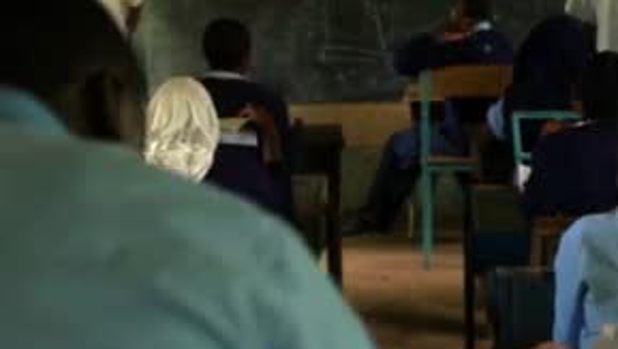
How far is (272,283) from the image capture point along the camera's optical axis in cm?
77

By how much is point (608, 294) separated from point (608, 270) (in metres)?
0.04

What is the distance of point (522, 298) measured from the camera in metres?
2.60

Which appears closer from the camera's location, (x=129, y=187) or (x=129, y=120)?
(x=129, y=187)

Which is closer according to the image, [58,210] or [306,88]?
[58,210]

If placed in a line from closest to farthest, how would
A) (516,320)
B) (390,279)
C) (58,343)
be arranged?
(58,343)
(516,320)
(390,279)

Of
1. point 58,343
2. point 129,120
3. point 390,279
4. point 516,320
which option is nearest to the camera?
point 58,343

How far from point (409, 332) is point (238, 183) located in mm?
1265

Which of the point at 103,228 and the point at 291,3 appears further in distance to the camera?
the point at 291,3

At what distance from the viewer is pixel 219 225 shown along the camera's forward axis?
77 centimetres

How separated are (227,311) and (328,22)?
19.7 feet

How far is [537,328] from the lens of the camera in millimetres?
2612

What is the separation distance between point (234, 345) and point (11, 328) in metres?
0.13

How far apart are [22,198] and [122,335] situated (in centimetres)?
10

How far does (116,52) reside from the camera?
933 mm

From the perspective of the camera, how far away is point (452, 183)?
6.83 meters

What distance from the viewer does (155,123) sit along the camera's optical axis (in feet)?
11.9

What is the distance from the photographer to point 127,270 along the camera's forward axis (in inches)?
29.7

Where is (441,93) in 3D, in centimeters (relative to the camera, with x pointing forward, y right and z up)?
(538, 56, 35)

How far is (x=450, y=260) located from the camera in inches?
232

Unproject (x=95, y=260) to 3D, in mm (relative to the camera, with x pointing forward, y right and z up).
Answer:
(753, -123, -50)

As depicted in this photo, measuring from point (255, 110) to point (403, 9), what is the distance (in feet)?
9.48

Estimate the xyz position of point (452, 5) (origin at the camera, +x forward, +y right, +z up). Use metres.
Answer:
(6.65, 0.75, 0.89)
